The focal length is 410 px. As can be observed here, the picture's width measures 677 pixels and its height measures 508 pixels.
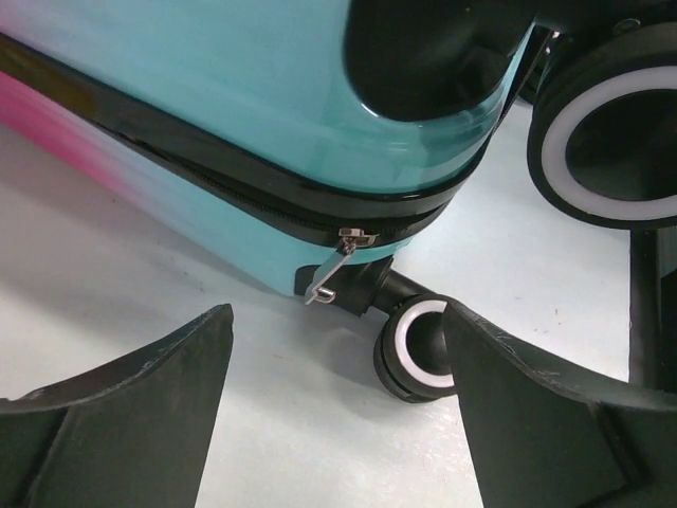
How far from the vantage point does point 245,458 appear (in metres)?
0.219

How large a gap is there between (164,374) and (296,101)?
8.5 cm

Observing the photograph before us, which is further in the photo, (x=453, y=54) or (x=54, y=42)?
(x=54, y=42)

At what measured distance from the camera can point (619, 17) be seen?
0.094 m

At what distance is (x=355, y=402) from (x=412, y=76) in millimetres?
186

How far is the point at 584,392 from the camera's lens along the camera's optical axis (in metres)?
0.068

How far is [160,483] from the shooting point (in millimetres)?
90

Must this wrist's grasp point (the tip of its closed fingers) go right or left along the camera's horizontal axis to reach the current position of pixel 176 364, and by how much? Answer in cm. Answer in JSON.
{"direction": "left", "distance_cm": 3.7}

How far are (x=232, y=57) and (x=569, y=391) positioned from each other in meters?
0.124

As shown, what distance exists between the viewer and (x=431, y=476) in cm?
22.8

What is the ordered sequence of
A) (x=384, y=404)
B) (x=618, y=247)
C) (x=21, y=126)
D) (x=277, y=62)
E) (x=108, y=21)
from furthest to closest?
(x=618, y=247) > (x=21, y=126) > (x=384, y=404) > (x=108, y=21) > (x=277, y=62)

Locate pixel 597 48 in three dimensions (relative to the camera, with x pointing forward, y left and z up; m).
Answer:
(0.098, -0.062, 0.051)

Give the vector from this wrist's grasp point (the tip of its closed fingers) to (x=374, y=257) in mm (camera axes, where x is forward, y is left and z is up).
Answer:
(53, -19, 18)

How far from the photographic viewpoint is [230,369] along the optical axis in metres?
0.242

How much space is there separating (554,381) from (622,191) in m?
0.077

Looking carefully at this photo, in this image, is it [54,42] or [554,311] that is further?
[554,311]

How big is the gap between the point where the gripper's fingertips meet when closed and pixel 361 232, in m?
0.037

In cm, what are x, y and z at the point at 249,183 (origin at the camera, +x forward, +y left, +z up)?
(16.0, 3.5, 2.9)

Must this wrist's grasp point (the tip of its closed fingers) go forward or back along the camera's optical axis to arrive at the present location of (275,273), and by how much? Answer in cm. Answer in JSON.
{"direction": "forward", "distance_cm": 9.4}

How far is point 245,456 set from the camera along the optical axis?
8.66 inches

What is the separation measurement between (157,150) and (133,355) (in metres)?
0.107

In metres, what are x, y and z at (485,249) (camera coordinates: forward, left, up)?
(0.311, -0.110, 0.007)

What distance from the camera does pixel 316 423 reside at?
0.234 metres

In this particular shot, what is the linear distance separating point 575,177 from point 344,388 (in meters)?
0.174

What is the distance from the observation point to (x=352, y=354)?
0.846 ft

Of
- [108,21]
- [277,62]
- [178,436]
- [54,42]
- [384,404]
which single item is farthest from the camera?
[384,404]

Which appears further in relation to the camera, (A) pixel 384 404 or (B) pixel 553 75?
(A) pixel 384 404
